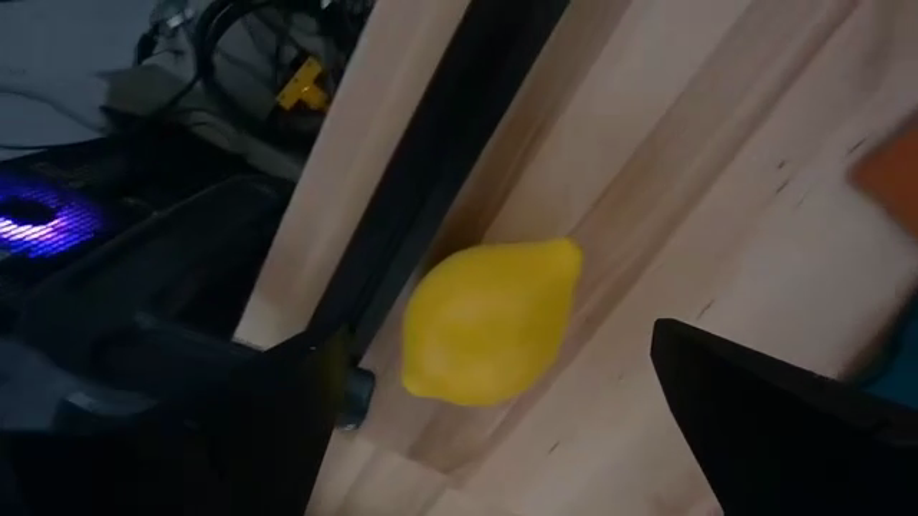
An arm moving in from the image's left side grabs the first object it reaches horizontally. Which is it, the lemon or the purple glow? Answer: the purple glow
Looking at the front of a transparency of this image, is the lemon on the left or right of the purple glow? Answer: right
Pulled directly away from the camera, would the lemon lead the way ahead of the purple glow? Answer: no
